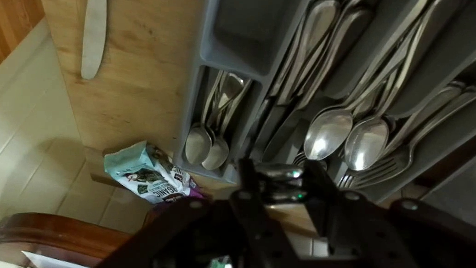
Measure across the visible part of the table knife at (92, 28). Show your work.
Actual span ~ 2.4 cm
Edges: (83, 28), (106, 30)
Span in pixels = sqrt((106 - 83)**2 + (30 - 28)**2) = 23 px
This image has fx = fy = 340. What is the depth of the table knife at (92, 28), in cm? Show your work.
Distance = focal length * actual span / span in pixels = 340 * 2.4 / 23 = 35.5 cm
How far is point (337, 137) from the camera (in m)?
0.34
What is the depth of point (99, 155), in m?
0.54
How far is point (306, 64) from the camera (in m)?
0.30
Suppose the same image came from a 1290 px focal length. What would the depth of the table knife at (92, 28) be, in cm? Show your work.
Distance = focal length * actual span / span in pixels = 1290 * 2.4 / 23 = 134.6 cm
